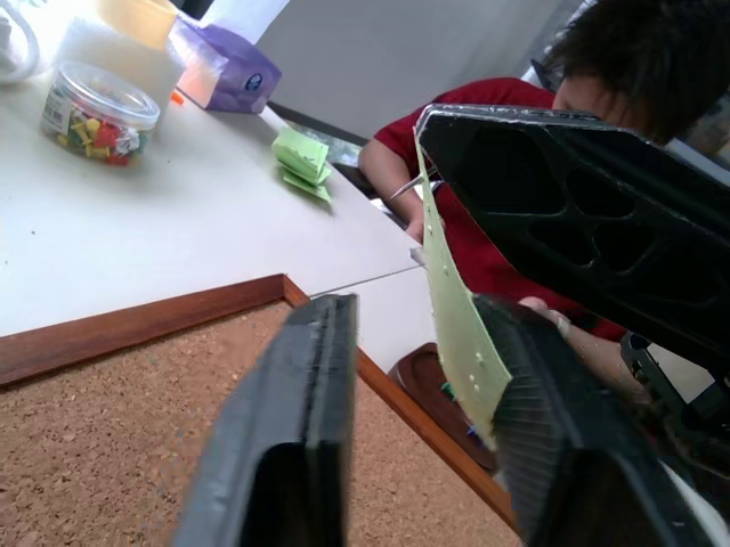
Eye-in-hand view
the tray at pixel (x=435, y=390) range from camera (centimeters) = 32
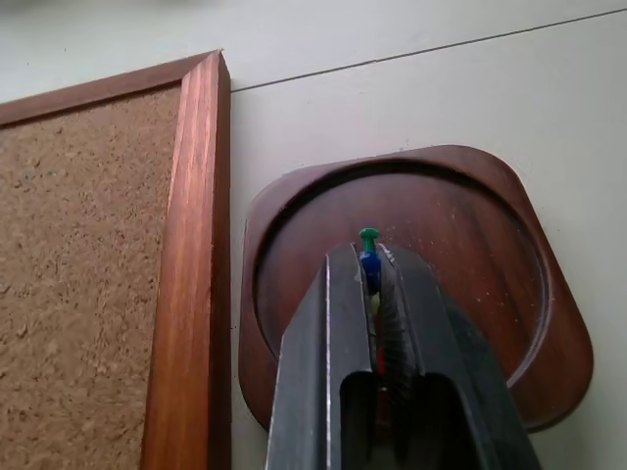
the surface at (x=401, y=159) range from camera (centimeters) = 13
